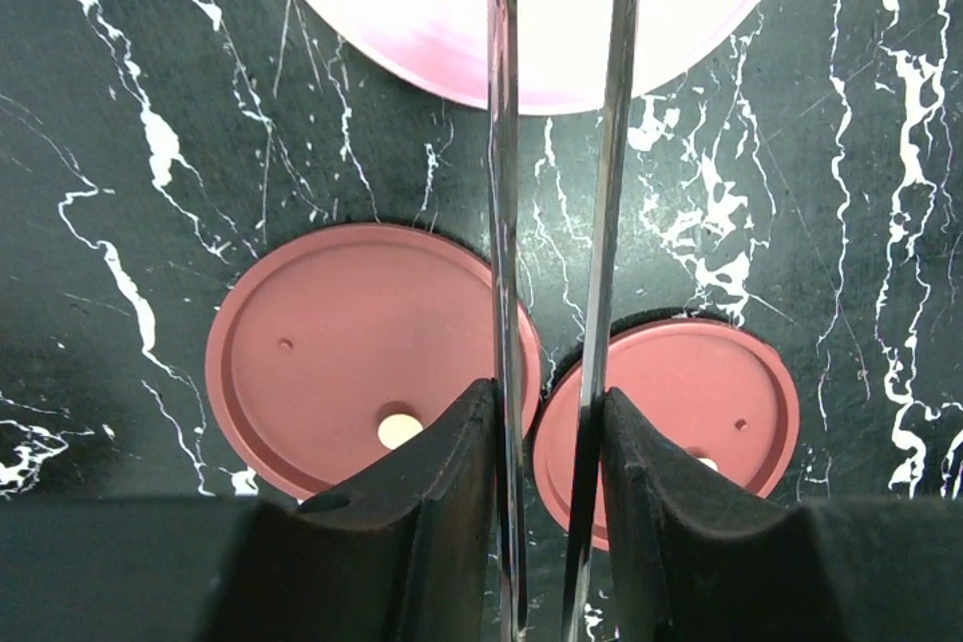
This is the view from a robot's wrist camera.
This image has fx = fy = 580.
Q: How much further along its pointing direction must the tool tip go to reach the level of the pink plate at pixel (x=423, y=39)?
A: 12.6 centimetres
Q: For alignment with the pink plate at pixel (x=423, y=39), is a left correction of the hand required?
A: yes
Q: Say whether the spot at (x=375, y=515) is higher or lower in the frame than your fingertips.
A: lower
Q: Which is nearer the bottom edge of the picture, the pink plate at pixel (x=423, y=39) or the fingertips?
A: the fingertips
